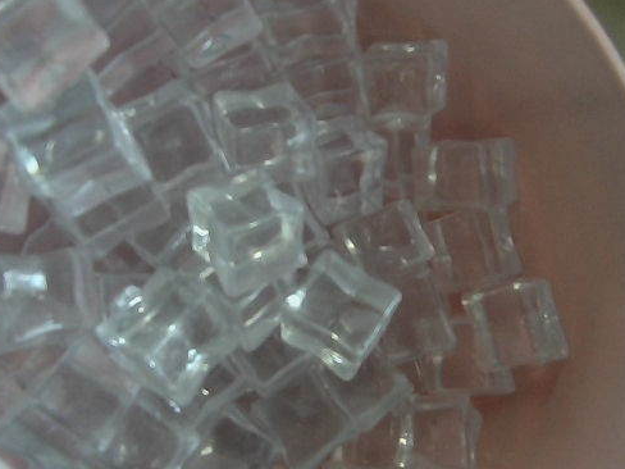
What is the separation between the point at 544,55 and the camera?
0.498ft

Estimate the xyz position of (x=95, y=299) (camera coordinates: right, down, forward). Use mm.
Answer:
(-52, 16, 143)

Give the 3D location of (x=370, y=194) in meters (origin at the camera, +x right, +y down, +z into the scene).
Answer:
(0.017, -0.012, 0.172)

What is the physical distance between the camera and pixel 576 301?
0.559ft

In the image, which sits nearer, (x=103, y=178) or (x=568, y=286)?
(x=103, y=178)

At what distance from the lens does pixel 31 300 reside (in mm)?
135

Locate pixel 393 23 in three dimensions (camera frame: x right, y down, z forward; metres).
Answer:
(0.022, -0.058, 0.166)

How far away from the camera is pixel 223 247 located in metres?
0.144

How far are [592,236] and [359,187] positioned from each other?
0.216 feet

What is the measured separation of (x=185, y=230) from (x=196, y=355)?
0.103 feet

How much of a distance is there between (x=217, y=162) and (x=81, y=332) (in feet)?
0.173

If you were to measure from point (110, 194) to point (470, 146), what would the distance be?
102 mm

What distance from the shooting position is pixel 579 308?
170 mm

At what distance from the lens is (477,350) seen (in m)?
0.174

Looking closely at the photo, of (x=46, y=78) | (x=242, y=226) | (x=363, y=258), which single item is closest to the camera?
(x=46, y=78)

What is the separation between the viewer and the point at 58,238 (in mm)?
144

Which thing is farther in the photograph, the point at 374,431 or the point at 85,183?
the point at 374,431

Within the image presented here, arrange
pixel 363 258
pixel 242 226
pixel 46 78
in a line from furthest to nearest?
pixel 363 258
pixel 242 226
pixel 46 78

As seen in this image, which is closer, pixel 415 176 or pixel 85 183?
pixel 85 183

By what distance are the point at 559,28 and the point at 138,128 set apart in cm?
10.4

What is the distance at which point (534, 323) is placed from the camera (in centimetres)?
17.2

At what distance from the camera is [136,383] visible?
0.142m

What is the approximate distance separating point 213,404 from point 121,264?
0.045 metres
